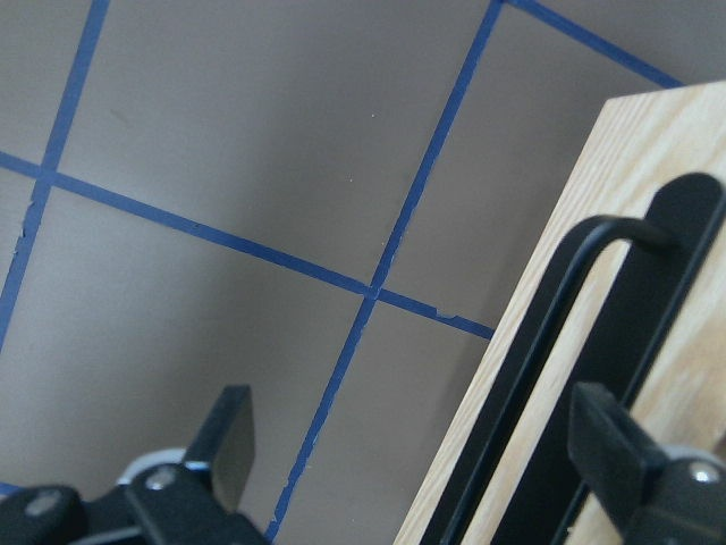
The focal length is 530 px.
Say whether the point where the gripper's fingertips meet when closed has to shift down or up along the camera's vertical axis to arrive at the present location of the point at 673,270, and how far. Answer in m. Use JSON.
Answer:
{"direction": "up", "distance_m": 0.039}

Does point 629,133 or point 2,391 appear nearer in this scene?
point 629,133

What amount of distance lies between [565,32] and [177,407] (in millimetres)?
400

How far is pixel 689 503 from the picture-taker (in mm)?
90

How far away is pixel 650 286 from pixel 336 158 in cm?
25.6

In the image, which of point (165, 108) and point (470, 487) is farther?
point (165, 108)

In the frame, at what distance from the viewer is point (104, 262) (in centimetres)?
37.0

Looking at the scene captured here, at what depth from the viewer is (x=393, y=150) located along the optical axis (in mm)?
384

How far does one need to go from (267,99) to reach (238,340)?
6.87 inches

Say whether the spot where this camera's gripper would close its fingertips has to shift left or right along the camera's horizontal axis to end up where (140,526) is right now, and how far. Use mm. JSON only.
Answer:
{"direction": "left", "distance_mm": 50}

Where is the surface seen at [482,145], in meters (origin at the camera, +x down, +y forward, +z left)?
(-0.093, 0.394, -0.082)

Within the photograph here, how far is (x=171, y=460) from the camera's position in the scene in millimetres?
109

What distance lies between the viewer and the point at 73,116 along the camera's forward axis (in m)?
0.35

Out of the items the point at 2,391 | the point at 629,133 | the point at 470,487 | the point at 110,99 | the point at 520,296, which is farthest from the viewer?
the point at 2,391

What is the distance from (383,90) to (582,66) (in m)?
0.15

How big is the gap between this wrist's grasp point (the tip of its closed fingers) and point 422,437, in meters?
0.30

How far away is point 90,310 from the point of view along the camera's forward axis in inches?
14.76

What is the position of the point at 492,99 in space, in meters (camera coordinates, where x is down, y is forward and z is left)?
(-0.125, 0.388, -0.088)

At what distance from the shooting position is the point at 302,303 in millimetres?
398

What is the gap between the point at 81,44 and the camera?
1.108 ft

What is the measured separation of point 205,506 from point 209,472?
0.84 inches

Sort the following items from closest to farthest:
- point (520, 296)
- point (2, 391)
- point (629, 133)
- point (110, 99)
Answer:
point (629, 133) < point (520, 296) < point (110, 99) < point (2, 391)

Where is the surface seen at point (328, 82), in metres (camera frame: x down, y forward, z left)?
(-0.130, 0.367, 0.030)

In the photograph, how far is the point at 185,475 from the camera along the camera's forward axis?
0.10 meters

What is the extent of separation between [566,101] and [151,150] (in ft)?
0.99

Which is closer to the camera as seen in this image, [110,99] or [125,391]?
[110,99]

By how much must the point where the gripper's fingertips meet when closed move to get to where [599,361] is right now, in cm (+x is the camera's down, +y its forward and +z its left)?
(-0.9, 1.4, -6.3)
